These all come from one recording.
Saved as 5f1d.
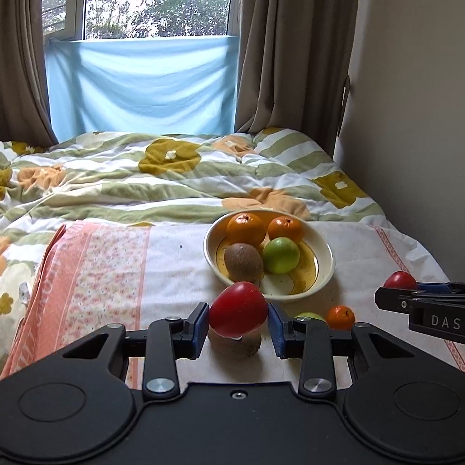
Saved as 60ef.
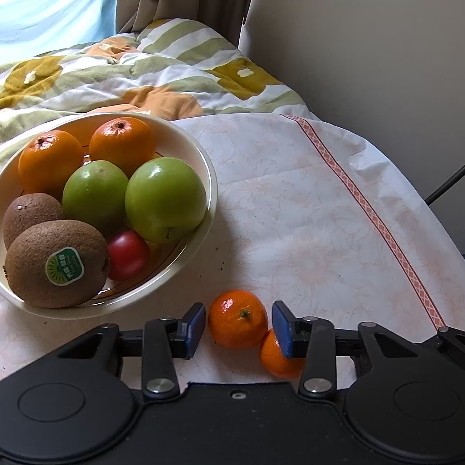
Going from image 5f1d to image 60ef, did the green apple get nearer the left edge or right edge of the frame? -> Left edge.
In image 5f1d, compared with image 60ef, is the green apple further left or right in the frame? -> Right.
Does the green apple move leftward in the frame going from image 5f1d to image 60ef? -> Yes.
